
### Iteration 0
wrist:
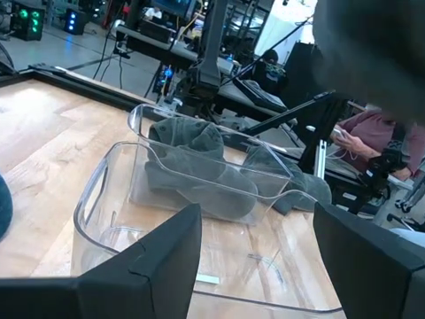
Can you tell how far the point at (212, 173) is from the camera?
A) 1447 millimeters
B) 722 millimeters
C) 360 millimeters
C)
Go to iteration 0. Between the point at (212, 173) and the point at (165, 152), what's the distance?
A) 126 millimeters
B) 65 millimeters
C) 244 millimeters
B)

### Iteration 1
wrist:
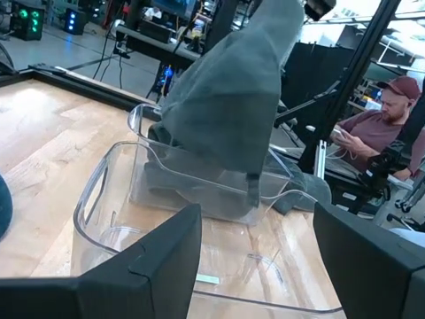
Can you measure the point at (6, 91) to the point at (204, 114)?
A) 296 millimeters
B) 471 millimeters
B)
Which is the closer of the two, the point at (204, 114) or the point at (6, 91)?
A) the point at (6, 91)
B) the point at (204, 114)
B)

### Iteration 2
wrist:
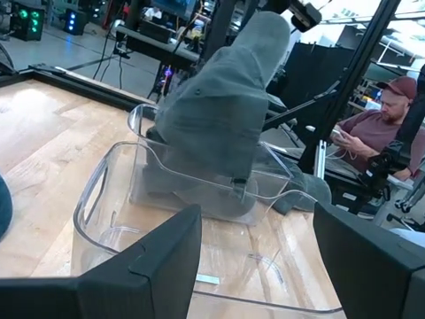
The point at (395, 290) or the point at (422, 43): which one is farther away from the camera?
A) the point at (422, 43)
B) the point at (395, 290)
A)

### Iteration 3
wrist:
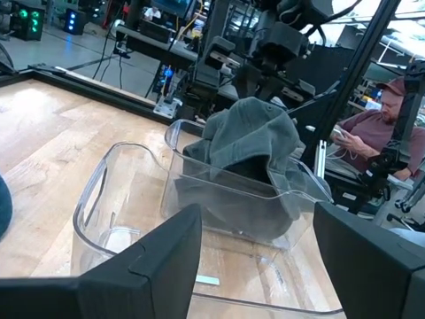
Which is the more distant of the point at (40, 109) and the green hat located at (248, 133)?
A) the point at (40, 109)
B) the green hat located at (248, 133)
A)
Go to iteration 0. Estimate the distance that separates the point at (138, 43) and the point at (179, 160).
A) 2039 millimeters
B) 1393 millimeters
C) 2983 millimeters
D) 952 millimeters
D)
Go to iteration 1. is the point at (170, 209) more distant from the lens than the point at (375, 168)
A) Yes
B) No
B)
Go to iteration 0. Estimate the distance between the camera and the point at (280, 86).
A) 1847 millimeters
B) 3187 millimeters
B)
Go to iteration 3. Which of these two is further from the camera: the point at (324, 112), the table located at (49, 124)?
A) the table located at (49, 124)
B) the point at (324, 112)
B)
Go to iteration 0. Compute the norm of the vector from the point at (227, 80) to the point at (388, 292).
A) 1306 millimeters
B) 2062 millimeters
A)
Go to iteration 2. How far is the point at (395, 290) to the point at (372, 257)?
9 millimeters.
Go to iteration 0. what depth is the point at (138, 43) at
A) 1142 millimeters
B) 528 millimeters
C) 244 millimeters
A)
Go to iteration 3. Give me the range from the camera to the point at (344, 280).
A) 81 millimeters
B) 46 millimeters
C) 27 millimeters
A)
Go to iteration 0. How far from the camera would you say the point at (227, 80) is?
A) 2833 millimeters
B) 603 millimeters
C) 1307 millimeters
C)
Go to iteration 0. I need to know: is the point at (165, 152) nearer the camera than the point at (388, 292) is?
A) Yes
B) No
B)
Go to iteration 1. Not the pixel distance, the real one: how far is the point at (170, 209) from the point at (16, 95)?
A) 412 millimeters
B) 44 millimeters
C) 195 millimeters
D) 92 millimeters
A)
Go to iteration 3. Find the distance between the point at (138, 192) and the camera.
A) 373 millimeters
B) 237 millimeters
A)
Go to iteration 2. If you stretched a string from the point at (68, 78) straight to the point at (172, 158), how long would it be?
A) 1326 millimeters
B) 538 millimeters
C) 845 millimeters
B)
